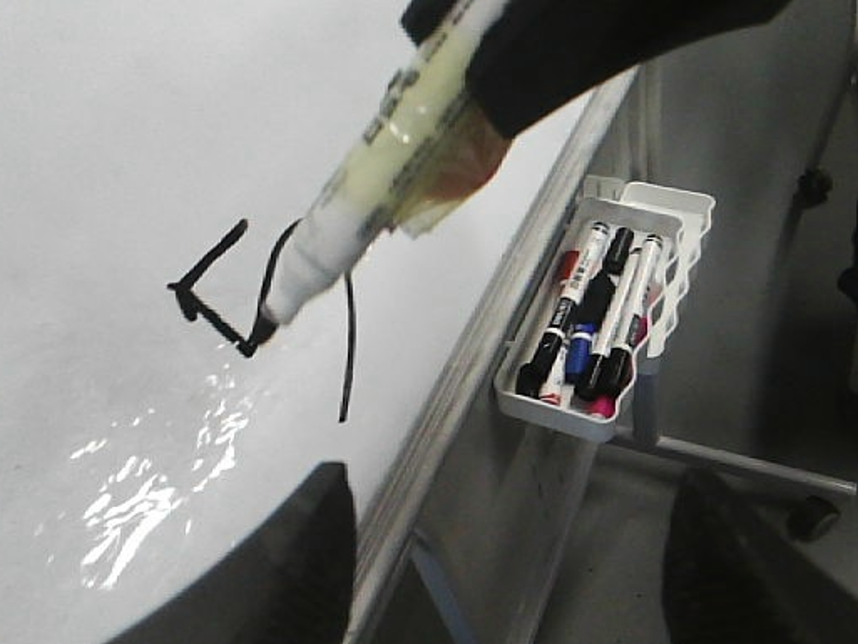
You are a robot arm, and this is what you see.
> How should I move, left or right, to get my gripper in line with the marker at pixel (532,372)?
right
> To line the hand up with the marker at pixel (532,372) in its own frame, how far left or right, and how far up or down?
0.7 in to the right, 6.8 in down
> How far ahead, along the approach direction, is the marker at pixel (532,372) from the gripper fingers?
about 15.6 in
